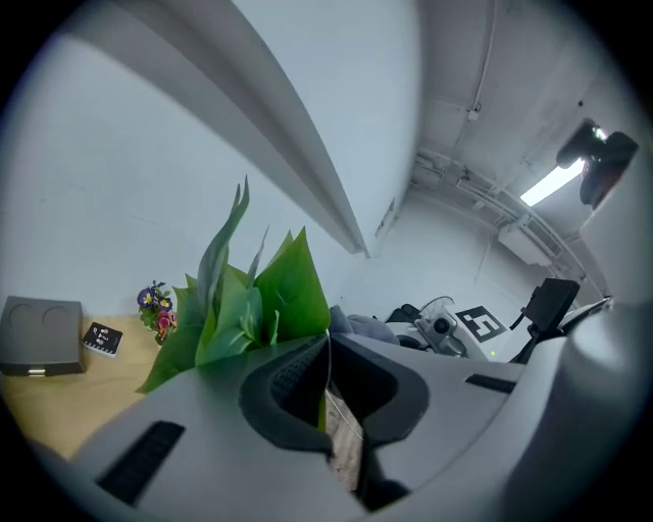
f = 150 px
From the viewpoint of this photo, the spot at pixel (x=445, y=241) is 88.5 inches away.
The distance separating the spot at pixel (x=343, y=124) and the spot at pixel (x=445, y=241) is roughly 106.8 inches.
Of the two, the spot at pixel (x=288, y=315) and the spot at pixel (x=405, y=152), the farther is the spot at pixel (x=405, y=152).
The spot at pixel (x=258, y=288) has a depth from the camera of 4.1 inches.
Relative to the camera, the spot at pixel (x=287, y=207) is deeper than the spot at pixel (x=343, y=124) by 9.5 inches.
